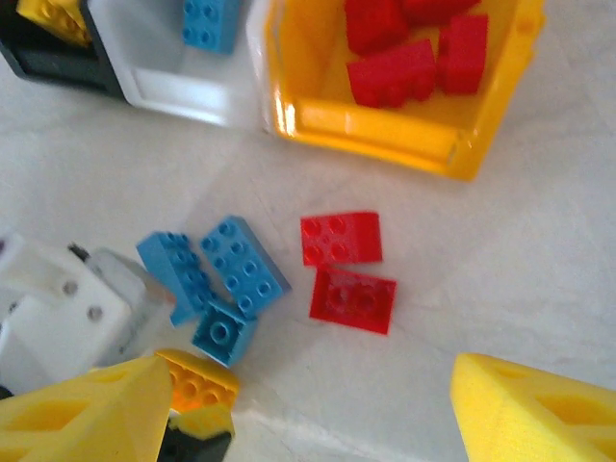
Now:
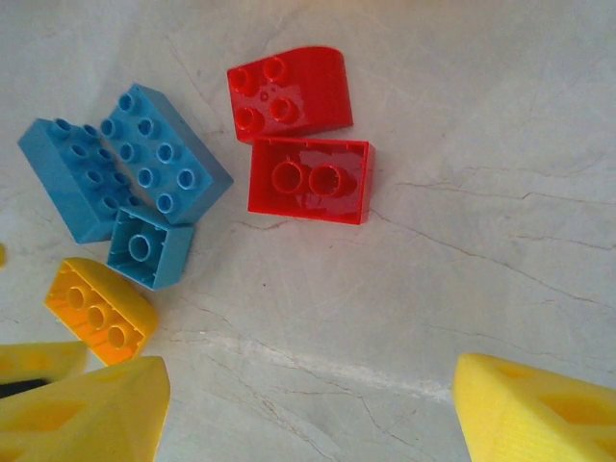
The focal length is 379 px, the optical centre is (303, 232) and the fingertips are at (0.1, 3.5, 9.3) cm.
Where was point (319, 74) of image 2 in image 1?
[364, 230]
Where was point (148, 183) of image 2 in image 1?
[233, 286]
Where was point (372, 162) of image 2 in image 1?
[395, 290]
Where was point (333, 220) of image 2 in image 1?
[367, 329]
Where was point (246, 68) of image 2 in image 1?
[315, 221]
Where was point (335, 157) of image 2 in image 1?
[372, 287]
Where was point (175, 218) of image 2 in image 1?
[251, 314]
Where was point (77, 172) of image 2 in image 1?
[180, 273]
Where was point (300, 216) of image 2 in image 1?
[345, 324]
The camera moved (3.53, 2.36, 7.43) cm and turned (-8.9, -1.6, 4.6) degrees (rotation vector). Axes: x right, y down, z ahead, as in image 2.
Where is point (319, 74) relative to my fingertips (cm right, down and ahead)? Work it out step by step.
Same point in image 1: (364, 230)
Lens distortion: small
Corrected for the turn = (364, 230) rotated by (8.9, 1.6, -4.6) degrees = (373, 165)
Disparity in y = 165 - 74 = 91 px
Pixels from centre = 165 - 232 = -67 px
Depth = (focal length * move down - pixels from centre * move ahead) / disparity = (379 * 2.36 - (-67) * 7.43) / 91 = (894.44 - (-497.81)) / 91 = 1392.25 / 91 = 15.3 cm
Right of the camera = (x - centre x) * depth / focal length = (319 - 303) * 15.3 / 379 = 0.6 cm
Down from the camera = (y - centre y) * depth / focal length = (74 - 232) * 15.3 / 379 = -6.4 cm
From the fingertips = (right, down, depth) - fingertips = (0.6, -6.4, 15.3) - (0.1, 3.5, 9.3) = (0.5, -9.9, 6.0) cm
Between the fingers? no
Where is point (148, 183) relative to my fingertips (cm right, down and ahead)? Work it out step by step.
Same point in image 1: (233, 286)
Lens distortion: small
Corrected for the turn = (233, 286) rotated by (8.9, 1.6, -4.6) degrees = (247, 232)
Disparity in x = 247 - 148 = 99 px
Pixels from centre = 247 - 303 = -56 px
Depth = (focal length * move right - pixels from centre * move ahead) / disparity = (379 * 3.53 - (-56) * 7.43) / 99 = (1337.87 - (-416.08)) / 99 = 1753.95 / 99 = 17.7 cm
Right of the camera = (x - centre x) * depth / focal length = (148 - 303) * 17.7 / 379 = -7.2 cm
Down from the camera = (y - centre y) * depth / focal length = (183 - 232) * 17.7 / 379 = -2.3 cm
From the fingertips = (right, down, depth) - fingertips = (-7.2, -2.3, 17.7) - (0.1, 3.5, 9.3) = (-7.3, -5.8, 8.4) cm
Between the fingers? no
